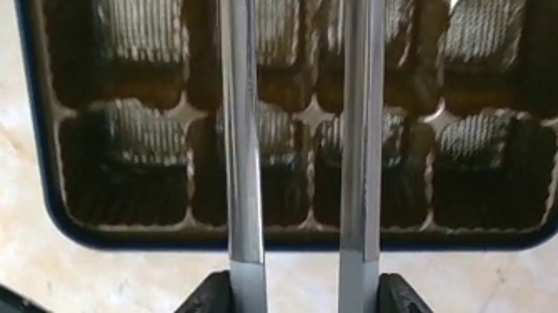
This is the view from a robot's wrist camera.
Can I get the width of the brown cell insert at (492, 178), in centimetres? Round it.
Approx. 4 centimetres

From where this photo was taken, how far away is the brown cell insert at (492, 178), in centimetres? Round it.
Approx. 26 centimetres

